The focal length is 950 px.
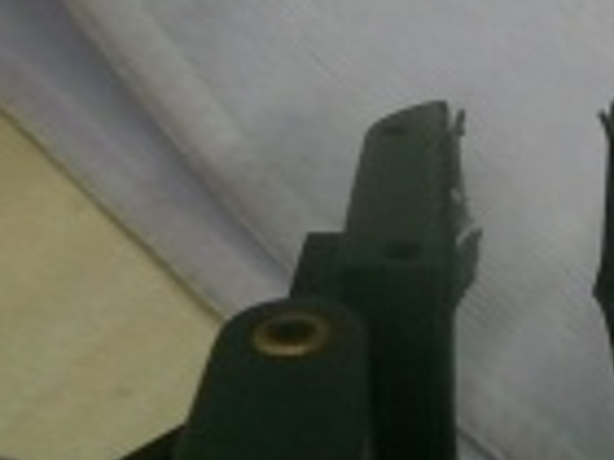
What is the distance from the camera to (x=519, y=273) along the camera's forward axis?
4.84 inches

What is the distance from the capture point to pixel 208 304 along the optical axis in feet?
0.43

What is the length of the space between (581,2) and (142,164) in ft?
0.27

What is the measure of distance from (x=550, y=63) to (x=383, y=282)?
8.7 centimetres

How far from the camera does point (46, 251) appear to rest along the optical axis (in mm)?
146

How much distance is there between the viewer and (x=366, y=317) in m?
0.08

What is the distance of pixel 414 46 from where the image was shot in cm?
14.6

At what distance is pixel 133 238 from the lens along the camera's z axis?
0.13 meters

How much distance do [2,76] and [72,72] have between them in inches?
0.46

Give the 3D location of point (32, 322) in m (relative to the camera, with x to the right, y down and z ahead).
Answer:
(-0.038, 0.012, 0.142)

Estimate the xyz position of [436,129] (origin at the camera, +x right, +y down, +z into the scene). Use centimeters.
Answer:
(1.3, -1.0, 9.6)

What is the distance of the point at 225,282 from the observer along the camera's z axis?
0.403ft

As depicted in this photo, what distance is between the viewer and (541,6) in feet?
0.51

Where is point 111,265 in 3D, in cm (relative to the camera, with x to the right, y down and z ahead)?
(-2.8, 0.5, 14.6)

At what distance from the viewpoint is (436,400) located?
0.246 ft
